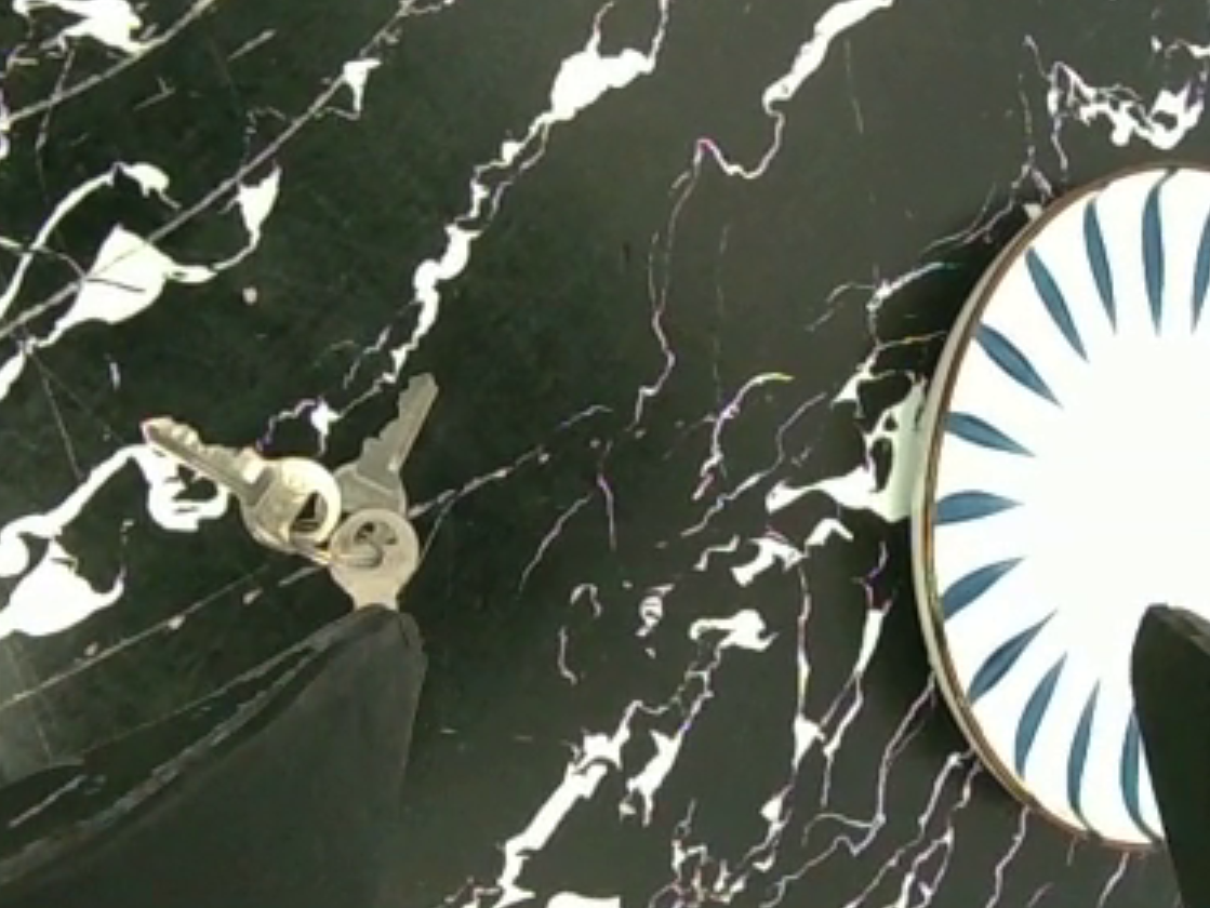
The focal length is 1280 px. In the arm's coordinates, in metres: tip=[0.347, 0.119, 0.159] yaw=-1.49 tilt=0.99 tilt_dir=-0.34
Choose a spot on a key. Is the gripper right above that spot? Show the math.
Key: at (368, 484)
Going straight down, the gripper lands at: (420, 540)
Error right in the image: about -0.010 m
Error up in the image: about 0.012 m
Image right, in the arm's axes = (cos(yaw), sin(yaw)) = (cos(-1.49), sin(-1.49)) = (0.081, -0.997)
Image up, in the arm's axes = (-sin(yaw), cos(yaw)) = (0.997, 0.081)
Move = error right * image right + error up * image up = -0.010 * (0.081, -0.997) + 0.012 * (0.997, 0.081) = (0.011, 0.011) m
Target = tip + move = (0.347, 0.119) + (0.011, 0.011) = (0.358, 0.130) m
Distance to move = sqrt(0.011^2 + 0.011^2) = 0.016 m
Lined up (within 0.02 m)? 0.016 < 0.02, so yes
